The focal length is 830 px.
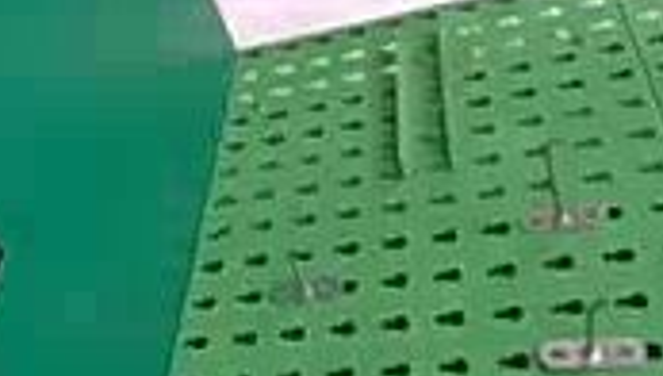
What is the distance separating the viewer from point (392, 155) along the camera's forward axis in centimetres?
96.7

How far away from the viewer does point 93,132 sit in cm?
74.6

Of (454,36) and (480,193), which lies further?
(454,36)

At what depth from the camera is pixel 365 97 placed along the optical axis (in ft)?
3.46

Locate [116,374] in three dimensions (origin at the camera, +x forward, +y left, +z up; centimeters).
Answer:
(71.8, 18.8, -16.3)

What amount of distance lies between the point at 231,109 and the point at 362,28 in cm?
22.0

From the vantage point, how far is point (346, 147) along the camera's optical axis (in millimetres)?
996

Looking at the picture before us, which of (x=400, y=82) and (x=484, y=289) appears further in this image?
(x=400, y=82)

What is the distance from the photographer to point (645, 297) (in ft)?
2.49

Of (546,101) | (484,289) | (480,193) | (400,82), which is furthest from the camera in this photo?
(400,82)

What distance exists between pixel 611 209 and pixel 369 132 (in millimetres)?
288

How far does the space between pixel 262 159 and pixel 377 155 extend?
0.15m

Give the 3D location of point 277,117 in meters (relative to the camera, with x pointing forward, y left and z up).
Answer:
(1.078, 0.072, 0.093)

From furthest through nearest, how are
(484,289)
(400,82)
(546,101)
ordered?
(400,82) > (546,101) > (484,289)

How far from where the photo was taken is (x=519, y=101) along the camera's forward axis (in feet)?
3.20

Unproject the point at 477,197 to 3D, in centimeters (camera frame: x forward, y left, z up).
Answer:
(88.4, -14.2, -0.8)

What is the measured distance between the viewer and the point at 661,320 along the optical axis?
0.74 meters

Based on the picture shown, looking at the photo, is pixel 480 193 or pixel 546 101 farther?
pixel 546 101

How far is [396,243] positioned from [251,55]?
45.2 centimetres

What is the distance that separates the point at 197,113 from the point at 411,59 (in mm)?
283

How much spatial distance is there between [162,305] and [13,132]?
27.8 cm

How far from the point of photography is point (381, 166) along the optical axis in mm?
957

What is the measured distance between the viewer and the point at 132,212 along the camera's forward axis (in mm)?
792
